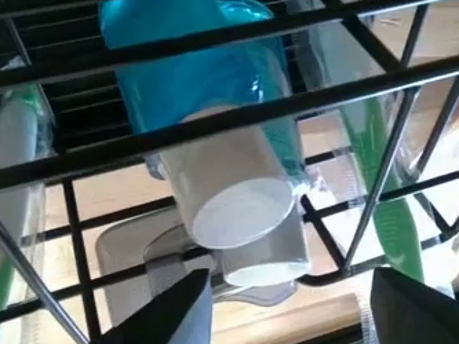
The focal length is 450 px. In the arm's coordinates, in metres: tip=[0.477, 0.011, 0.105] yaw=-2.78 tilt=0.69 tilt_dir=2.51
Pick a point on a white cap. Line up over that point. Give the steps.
White cap: pixel (236, 222)
Spot straight below the gripper: (288, 264)
Error right in the image ≈ -0.014 m
Error up in the image ≈ 0.026 m
Image right, in the arm's axes = (cos(yaw), sin(yaw)) = (cos(-2.78), sin(-2.78)) = (-0.935, -0.354)
Image up, in the arm's axes = (-sin(yaw), cos(yaw)) = (0.354, -0.935)
Move = error right × image right + error up × image up = -0.014 × (-0.935, -0.354) + 0.026 × (0.354, -0.935) = (0.022, -0.019) m
New position = tip + move = (0.477, 0.011) + (0.022, -0.019) = (0.499, -0.008) m
Distance to move = √(0.022² + (-0.019)²) = 0.029 m
Lined up already (within 0.02 m)? 0.029 ≥ 0.02, so no
